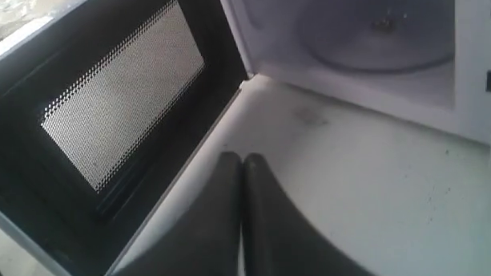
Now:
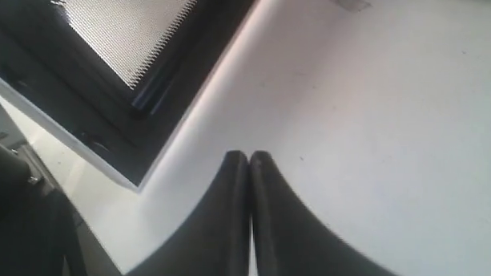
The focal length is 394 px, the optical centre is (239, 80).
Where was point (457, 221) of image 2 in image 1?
out of view
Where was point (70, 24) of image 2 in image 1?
[50, 134]
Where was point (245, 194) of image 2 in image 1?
on the gripper
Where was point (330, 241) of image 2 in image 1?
on the gripper
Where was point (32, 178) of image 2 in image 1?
out of view
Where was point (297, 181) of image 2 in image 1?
out of view
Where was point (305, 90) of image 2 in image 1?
hidden
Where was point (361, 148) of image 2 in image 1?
hidden
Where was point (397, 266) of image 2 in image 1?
out of view
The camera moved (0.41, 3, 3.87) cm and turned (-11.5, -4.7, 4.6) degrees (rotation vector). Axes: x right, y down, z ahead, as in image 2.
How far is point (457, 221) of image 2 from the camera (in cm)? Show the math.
Match in image 1: out of view, so can't triangulate
Estimated depth ≈ 27.7 cm
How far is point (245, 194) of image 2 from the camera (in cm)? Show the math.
Match in image 1: it moves with the camera, so can't triangulate
Estimated depth ≈ 9.5 cm
